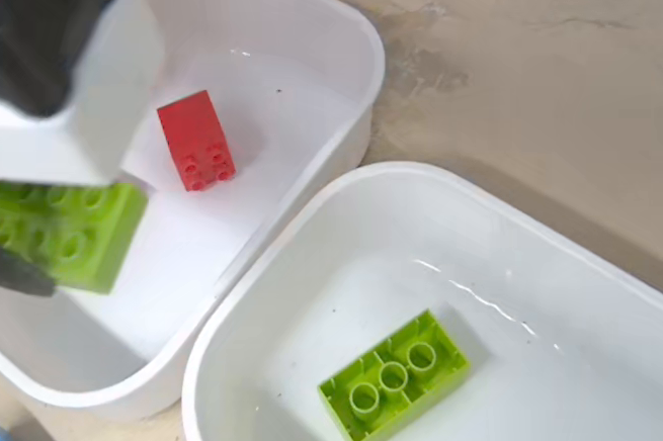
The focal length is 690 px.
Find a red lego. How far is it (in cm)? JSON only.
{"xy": [196, 142], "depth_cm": 38.4}
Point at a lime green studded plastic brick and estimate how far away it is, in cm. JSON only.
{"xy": [412, 369], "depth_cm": 31.0}
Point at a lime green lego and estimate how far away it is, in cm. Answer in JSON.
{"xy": [62, 226], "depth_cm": 20.7}
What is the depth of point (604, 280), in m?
0.28
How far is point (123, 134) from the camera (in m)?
0.12
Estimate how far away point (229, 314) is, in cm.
29.3
